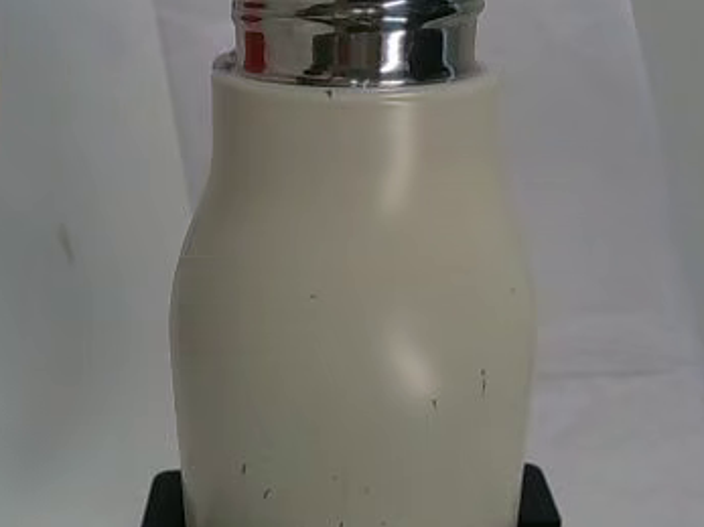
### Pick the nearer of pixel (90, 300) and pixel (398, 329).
pixel (398, 329)

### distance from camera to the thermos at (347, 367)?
5.0 inches

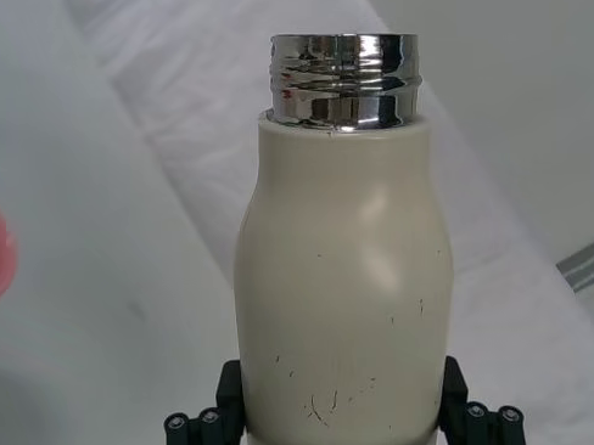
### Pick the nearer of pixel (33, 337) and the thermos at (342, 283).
the thermos at (342, 283)

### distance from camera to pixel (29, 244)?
13.5 inches

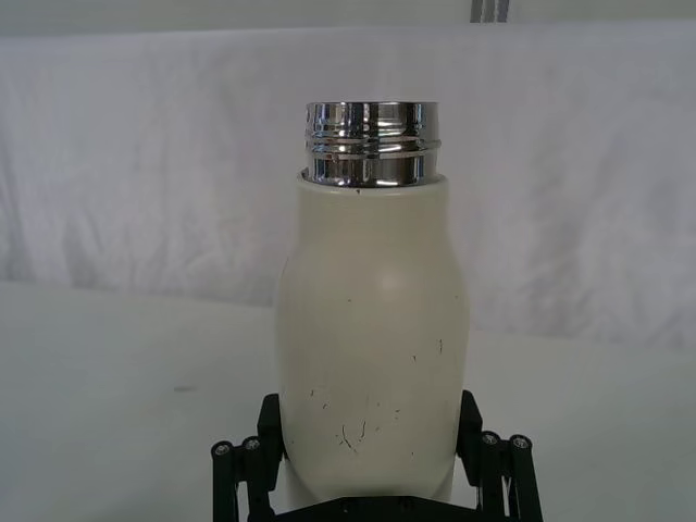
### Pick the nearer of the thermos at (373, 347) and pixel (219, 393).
the thermos at (373, 347)

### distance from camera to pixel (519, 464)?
5.6 inches

